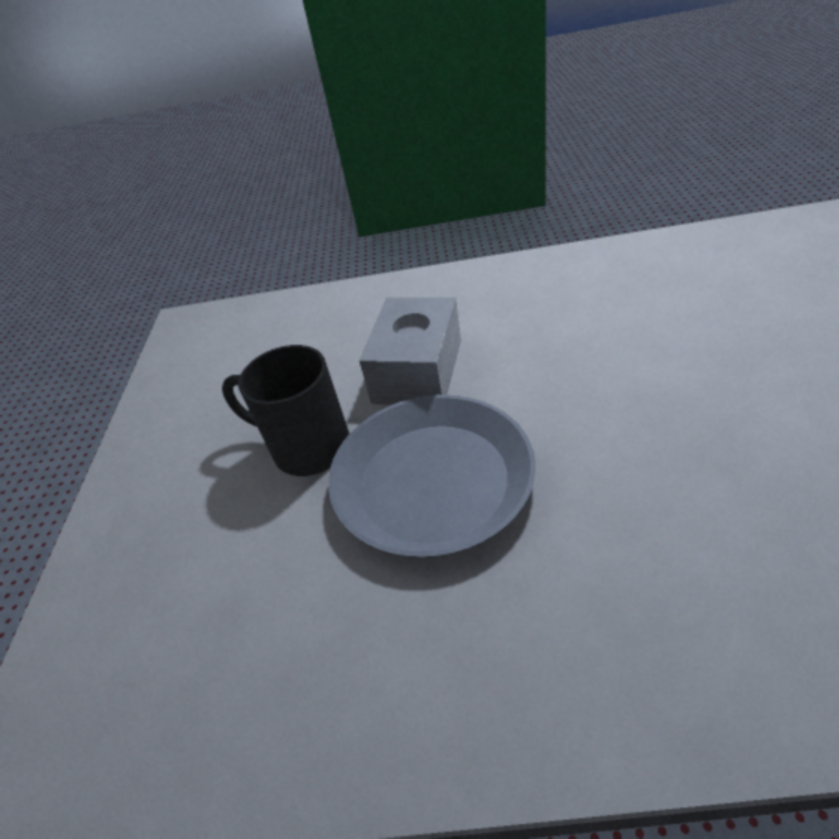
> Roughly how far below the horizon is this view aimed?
44°
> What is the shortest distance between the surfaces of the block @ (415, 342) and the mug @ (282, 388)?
34 mm
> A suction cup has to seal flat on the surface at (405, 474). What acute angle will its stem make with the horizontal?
90°
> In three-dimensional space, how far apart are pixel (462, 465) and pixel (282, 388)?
177 mm
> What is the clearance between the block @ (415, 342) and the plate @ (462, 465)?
6 mm
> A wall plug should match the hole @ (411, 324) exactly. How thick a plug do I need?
36 mm
